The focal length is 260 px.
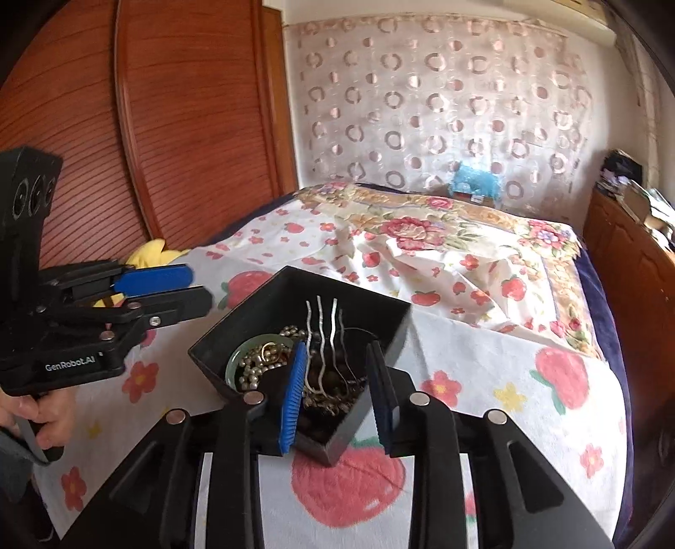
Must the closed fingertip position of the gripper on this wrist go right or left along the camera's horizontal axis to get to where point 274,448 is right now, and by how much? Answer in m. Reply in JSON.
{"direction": "left", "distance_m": 0.019}

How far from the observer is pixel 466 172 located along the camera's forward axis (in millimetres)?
1565

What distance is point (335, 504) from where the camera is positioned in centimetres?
12.6

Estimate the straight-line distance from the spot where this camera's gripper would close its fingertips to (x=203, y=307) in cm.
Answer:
8.0

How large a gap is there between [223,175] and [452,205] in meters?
1.035

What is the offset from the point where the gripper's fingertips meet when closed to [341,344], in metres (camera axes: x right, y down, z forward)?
(0.004, 0.012, 0.081)

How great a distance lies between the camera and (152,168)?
64.1cm

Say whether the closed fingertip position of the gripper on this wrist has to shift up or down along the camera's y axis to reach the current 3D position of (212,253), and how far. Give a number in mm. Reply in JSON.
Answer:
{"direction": "up", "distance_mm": 89}

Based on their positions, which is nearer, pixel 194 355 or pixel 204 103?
pixel 194 355

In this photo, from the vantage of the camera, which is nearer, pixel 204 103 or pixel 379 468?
pixel 379 468

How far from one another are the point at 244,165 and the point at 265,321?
3.371 ft

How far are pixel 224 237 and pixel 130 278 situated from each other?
0.809 meters

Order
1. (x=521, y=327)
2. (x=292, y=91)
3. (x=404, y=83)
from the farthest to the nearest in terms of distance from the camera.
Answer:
1. (x=292, y=91)
2. (x=404, y=83)
3. (x=521, y=327)

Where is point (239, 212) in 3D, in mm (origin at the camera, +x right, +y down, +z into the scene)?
(-432, -326, 1078)

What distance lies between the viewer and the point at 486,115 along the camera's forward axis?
125.8 cm

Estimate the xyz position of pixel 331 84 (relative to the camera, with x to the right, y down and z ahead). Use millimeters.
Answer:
(-38, -1543, 1562)

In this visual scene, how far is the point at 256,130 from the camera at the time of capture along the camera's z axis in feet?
3.320

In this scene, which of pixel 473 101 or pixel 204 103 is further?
pixel 473 101

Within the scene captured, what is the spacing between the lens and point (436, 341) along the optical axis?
22.9 cm

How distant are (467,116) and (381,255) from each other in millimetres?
1395

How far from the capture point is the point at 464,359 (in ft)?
0.684

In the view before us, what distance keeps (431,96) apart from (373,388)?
76.35 inches

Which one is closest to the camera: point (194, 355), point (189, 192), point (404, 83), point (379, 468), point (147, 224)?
point (379, 468)

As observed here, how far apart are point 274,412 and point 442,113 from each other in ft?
6.407

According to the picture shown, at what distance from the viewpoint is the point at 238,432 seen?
6.1 centimetres

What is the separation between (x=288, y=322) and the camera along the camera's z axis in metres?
0.257

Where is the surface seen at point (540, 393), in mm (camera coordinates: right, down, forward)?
(182, 97, 163)
